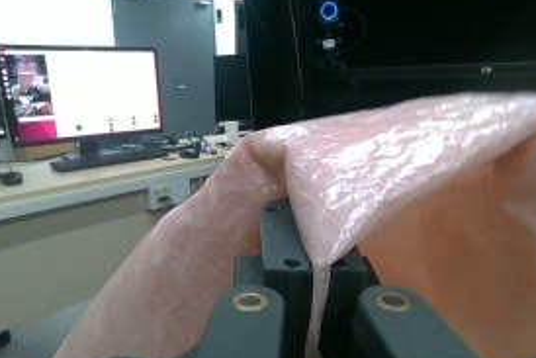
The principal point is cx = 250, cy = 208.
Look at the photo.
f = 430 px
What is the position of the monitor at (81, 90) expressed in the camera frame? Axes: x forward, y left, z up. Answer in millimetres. (1612, 655, 449)
